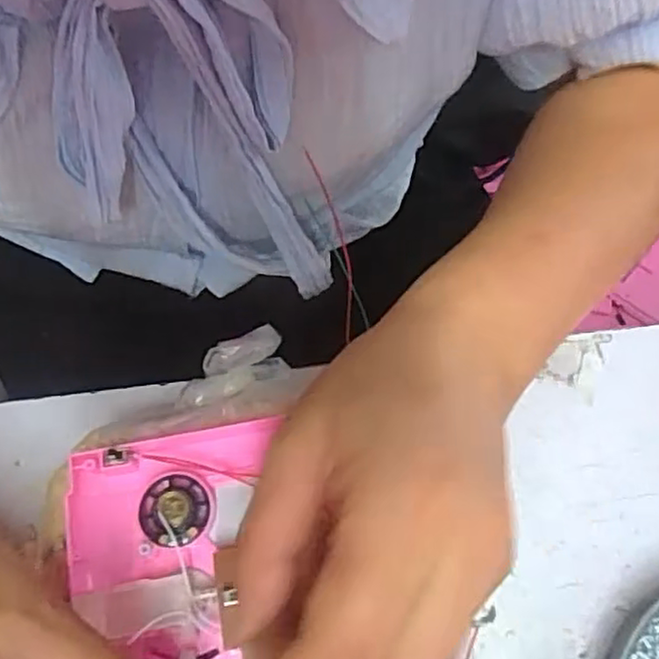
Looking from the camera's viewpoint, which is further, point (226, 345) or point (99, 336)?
point (99, 336)

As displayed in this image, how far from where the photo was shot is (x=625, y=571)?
0.297 metres

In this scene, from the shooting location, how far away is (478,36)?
11.08 inches

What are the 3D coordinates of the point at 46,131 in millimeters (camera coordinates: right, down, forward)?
(-106, -74, 247)

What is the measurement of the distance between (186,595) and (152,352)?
0.803ft

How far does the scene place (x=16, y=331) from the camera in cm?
46.5

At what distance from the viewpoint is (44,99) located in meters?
0.239

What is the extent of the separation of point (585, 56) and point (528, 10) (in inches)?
1.81

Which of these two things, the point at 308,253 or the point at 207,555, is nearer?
the point at 207,555

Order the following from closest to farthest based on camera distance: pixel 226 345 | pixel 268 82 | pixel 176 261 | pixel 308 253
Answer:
pixel 268 82 < pixel 226 345 < pixel 308 253 < pixel 176 261

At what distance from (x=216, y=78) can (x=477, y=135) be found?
11.06 inches

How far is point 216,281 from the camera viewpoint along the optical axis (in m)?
0.371

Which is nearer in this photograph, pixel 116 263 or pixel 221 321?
pixel 116 263

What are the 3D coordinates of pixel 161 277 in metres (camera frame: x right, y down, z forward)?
(-0.095, -0.029, 0.374)

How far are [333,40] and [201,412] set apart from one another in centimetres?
15.9

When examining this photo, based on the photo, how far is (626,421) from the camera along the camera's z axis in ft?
1.081

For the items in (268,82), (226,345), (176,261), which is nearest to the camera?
(268,82)

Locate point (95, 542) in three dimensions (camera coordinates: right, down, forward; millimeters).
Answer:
(-93, 85, 264)

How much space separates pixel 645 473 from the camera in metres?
0.319

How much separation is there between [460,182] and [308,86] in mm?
286

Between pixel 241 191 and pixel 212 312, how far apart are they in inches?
6.69

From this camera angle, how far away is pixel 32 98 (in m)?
0.237

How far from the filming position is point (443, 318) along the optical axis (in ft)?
0.711
